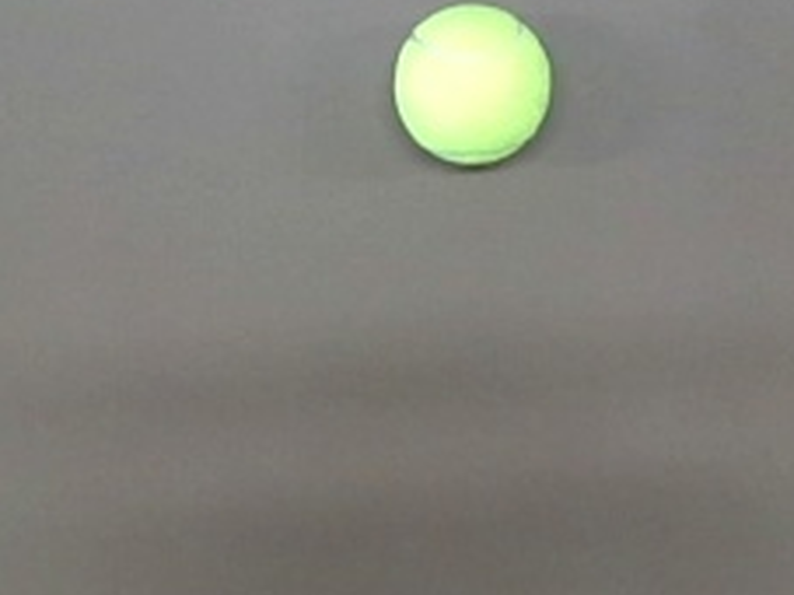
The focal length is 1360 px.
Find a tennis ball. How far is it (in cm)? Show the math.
Pixel: (473, 75)
Endpoints: (473, 5), (473, 166)
Apparent size = 166 − 5 = 161 px
Physical size ≈ 6.7 cm
Distance from the camera = focal length × physical size ÷ apparent size = 1360 × 6.7 ÷ 161 = 56.6 cm
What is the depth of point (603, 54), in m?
0.588
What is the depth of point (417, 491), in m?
0.617
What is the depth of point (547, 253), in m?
0.601
